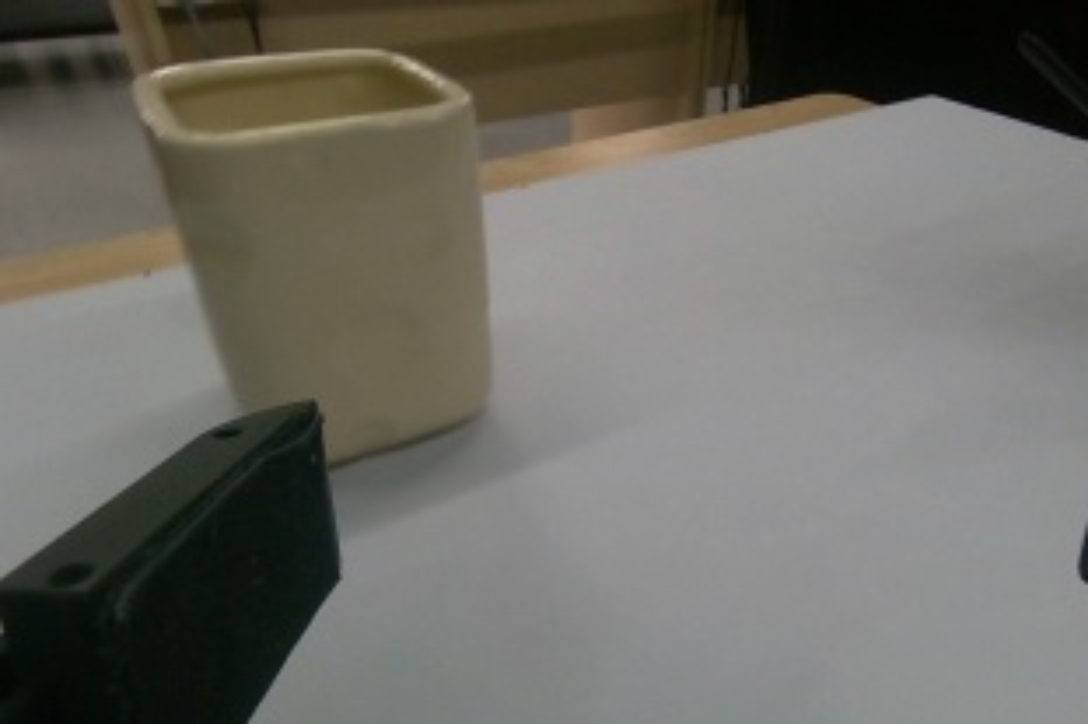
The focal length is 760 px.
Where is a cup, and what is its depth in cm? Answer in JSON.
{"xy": [327, 246], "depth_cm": 20.0}
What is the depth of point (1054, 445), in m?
0.276
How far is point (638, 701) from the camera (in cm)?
19.0
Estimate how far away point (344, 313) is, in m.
0.212
